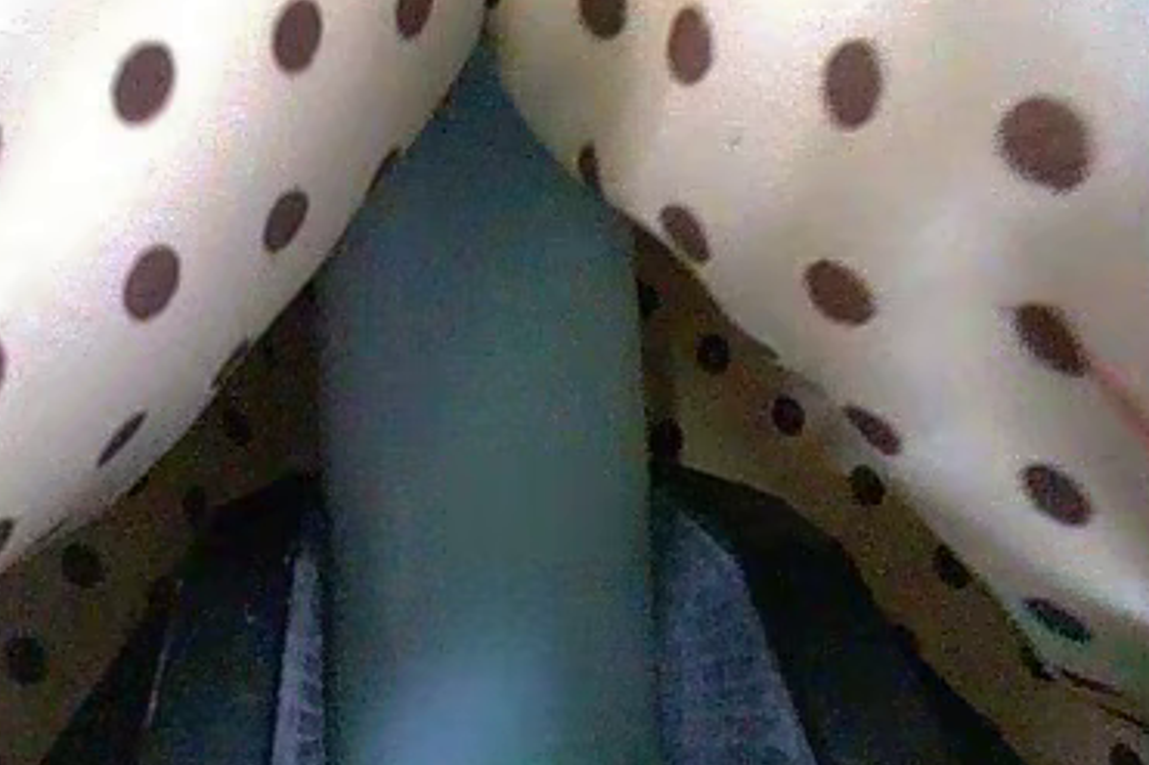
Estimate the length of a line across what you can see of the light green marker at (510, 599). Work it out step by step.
Real size ≈ 2.3 cm
Edge pixels: (330, 604), (649, 596)
Size in pixels = sqrt((649 - 330)^2 + (604 - 596)^2) = 319 px
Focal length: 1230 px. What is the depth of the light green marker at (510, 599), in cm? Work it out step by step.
Depth = focal length * real size / size in pixels = 1230 * 2.3 / 319 = 8.9 cm
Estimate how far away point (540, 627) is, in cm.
8.5
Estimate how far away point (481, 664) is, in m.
0.084
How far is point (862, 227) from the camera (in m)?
0.061
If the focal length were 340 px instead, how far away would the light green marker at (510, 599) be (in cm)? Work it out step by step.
Depth = focal length * real size / size in pixels = 340 * 2.3 / 319 = 2.5 cm
